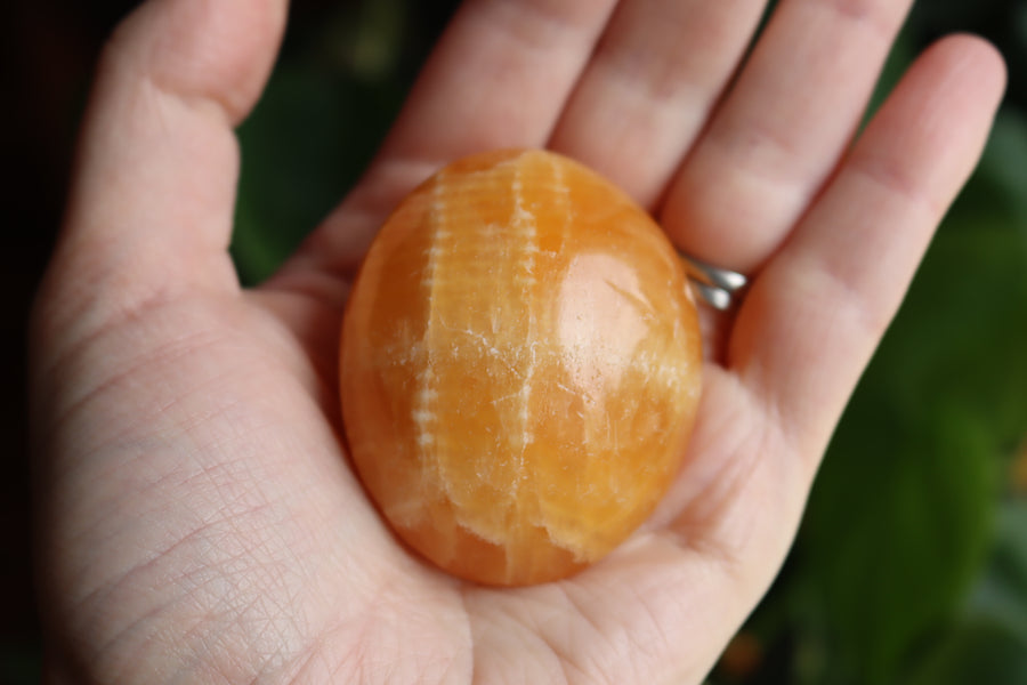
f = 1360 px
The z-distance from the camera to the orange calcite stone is 7.0 inches.
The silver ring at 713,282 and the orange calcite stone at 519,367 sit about 1.9 inches from each other.
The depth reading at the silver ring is 8.3 inches.
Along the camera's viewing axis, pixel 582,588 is 7.3 inches out.
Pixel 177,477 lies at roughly 6.7 inches from the camera.
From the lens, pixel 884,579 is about 9.0 inches away.
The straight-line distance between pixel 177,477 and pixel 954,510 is 4.9 inches.
